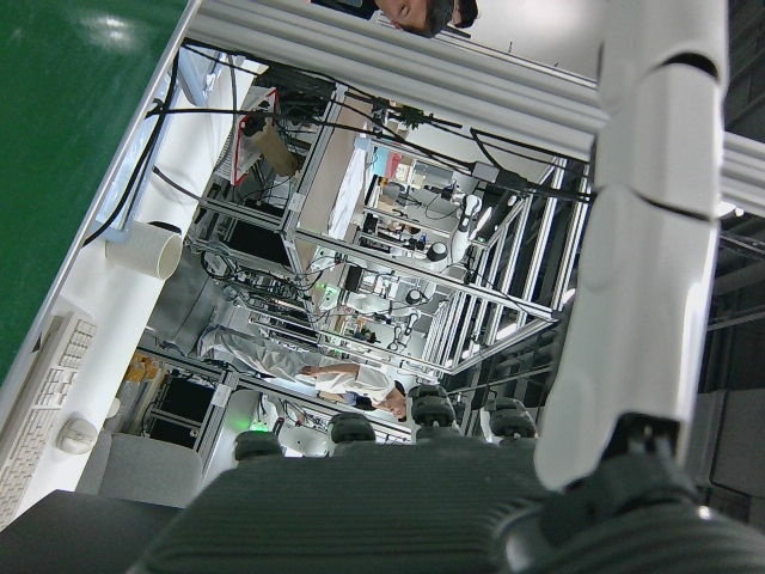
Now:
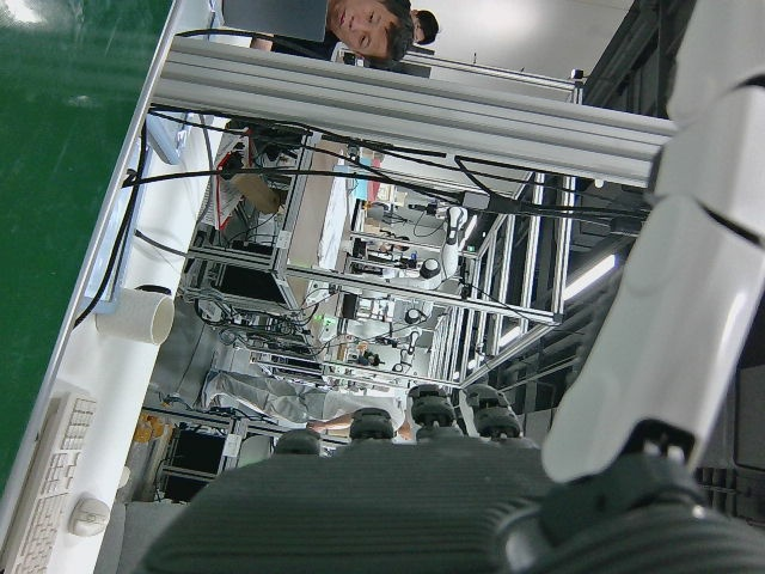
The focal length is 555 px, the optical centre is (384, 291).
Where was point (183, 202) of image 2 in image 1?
[203, 148]
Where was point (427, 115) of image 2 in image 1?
[450, 82]
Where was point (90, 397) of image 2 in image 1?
[91, 321]
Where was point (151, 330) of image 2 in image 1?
[157, 264]
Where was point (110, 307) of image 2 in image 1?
[121, 237]
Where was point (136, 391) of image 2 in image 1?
[136, 324]
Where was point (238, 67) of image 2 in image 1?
[274, 13]
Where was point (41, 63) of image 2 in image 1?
out of view
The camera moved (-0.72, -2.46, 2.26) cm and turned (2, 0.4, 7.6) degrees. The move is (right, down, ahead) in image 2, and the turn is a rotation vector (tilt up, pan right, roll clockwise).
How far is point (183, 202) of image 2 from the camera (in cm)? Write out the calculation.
In image 1: (203, 148)
Lens distortion: small
With the camera's turn undone = (203, 148) rotated by (-2, -0.4, -7.6) degrees = (184, 193)
Disparity in y = 193 - 202 = -9 px, too small to triangulate
Depth by eye ~ 118.6 cm
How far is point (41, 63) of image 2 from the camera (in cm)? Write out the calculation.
In image 1: out of view, so can't triangulate
Depth by eye ~ 25.8 cm
